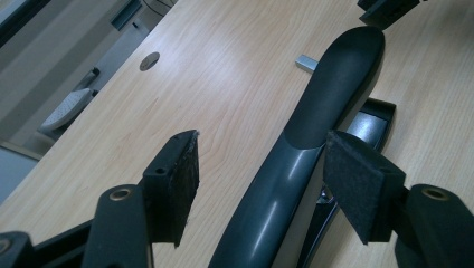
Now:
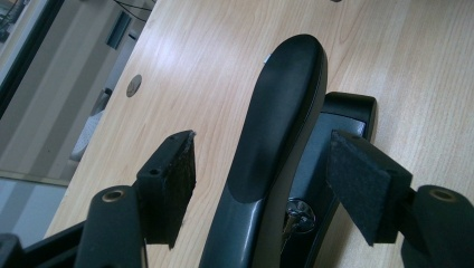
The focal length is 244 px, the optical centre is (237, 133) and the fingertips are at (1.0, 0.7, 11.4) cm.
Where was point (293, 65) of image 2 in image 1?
[357, 51]
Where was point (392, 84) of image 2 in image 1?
[411, 96]
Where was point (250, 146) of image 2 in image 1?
[310, 112]
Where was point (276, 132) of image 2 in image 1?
[335, 103]
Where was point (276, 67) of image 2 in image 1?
[339, 51]
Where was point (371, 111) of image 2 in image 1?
[393, 113]
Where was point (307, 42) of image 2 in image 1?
[373, 33]
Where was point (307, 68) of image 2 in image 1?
[372, 54]
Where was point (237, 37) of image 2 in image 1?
[269, 36]
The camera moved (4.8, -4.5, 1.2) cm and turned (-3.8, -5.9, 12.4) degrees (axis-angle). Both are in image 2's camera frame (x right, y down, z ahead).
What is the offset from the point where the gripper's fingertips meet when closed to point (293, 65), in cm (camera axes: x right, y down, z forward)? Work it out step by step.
Same point in image 1: (357, 51)
Lens distortion: small
Without the rotation = (357, 51) rotated by (3.8, 5.9, -12.4) degrees = (369, -2)
Parallax in x = 369 - 293 = 76 px
Pixels from centre = 369 - 237 = 132 px
Depth = (focal length · move right - pixels from centre · move ahead) / parallax = (244 · 4.8 - 132 · 1.2) / 76 = (1171.2 - 158.4) / 76 = 1012.8 / 76 = 13.3 cm
Right of the camera = (x - centre x) · depth / focal length = (293 - 237) · 13.3 / 244 = 3.1 cm
Down from the camera = (y - centre y) · depth / focal length = (65 - 133) · 13.3 / 244 = -3.7 cm
Offset = (right, down, depth) - fingertips = (3.1, -3.7, 13.3) - (1.0, 0.7, 11.4) = (2.1, -4.4, 1.9) cm
Would the fingertips close on that exact spot? no
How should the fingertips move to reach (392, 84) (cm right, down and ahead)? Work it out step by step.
Same point in image 1: (411, 96)
Lens distortion: small
Without the rotation = (411, 96) rotated by (3.8, 5.9, -12.4) degrees = (440, 32)
Parallax in y = 32 - 84 = -52 px
Pixels from centre = 32 - 133 = -101 px
Depth = (focal length · move down - pixels from centre · move ahead) / parallax = (244 · (-4.5) - (-101) · 1.2) / (-52) = (-1098 - (-121.2)) / (-52) = -976.8 / (-52) = 18.8 cm
Right of the camera ≈ 12.1 cm
Down from the camera ≈ -3.9 cm
Offset = (right, down, depth) - fingertips = (12.1, -3.9, 18.8) - (1.0, 0.7, 11.4) = (11.1, -4.6, 7.4) cm
Would the fingertips close on that exact spot? no
